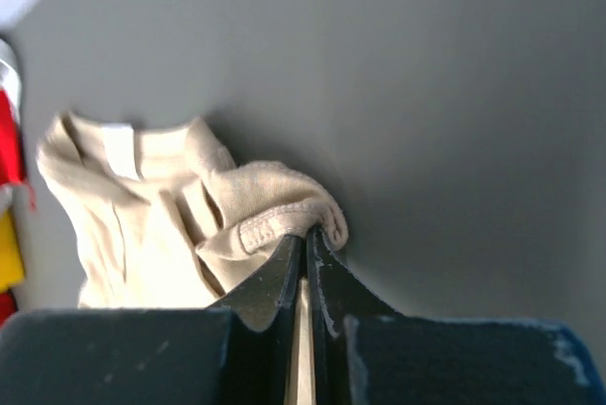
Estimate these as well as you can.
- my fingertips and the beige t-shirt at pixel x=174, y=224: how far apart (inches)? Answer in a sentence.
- The beige t-shirt is 3.0 inches away.
